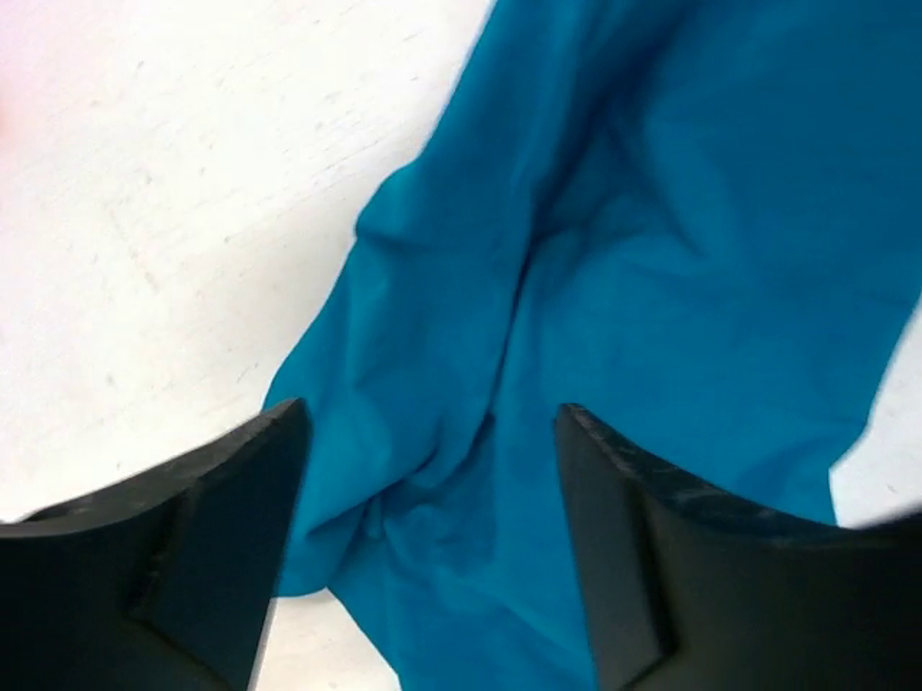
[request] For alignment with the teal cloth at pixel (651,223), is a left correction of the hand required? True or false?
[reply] False
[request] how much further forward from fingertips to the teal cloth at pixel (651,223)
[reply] 115 mm
